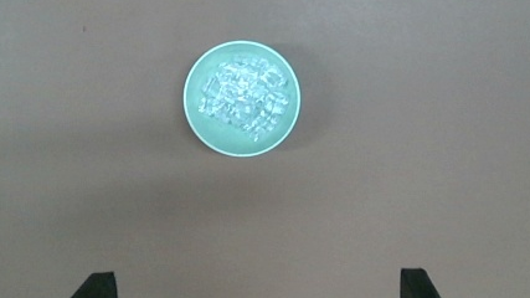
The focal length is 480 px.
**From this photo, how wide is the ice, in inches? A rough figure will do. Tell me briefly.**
4 inches, roughly.

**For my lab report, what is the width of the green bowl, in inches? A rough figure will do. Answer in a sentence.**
It's about 5 inches across.

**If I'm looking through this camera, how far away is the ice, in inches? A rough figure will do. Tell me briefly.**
Roughly 23 inches.

